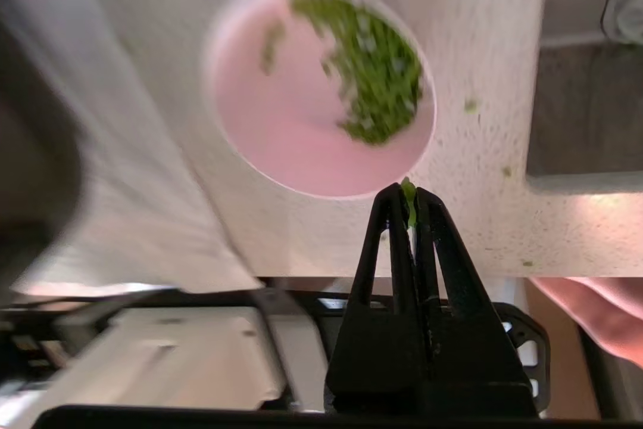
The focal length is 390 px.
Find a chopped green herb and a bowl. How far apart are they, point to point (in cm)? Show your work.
Chopped green herb: pixel (374, 61), depth ≈ 21.3 cm
Bowl: pixel (279, 109), depth ≈ 23.7 cm
Difference in the image plane ≈ 6.2 cm
Depth difference = 23.7 − 21.3 = 2.4 cm
Straight-line distance = √(difference in the image plane² + depth difference²) = √(6.2² + 2.4²) = 6.6 cm
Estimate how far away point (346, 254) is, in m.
0.330
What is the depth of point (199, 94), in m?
0.245
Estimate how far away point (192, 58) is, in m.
0.230
